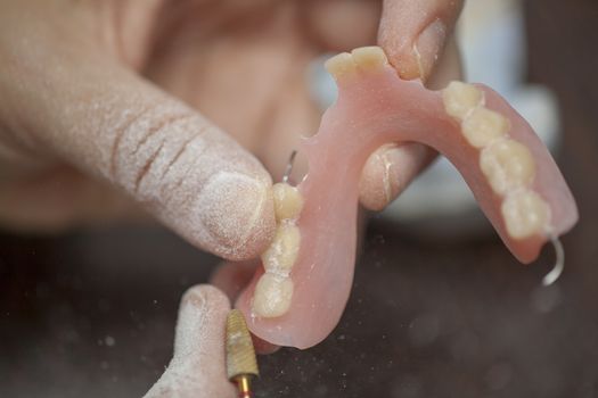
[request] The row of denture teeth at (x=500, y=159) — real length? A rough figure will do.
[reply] about 31 mm
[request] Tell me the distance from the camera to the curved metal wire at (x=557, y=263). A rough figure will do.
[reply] about 249 mm
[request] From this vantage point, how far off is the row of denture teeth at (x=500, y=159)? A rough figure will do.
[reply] about 227 mm
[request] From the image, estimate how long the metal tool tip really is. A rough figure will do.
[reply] about 12 mm
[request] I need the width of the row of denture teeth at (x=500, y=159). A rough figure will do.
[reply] about 9 mm
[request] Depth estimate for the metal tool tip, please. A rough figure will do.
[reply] about 228 mm
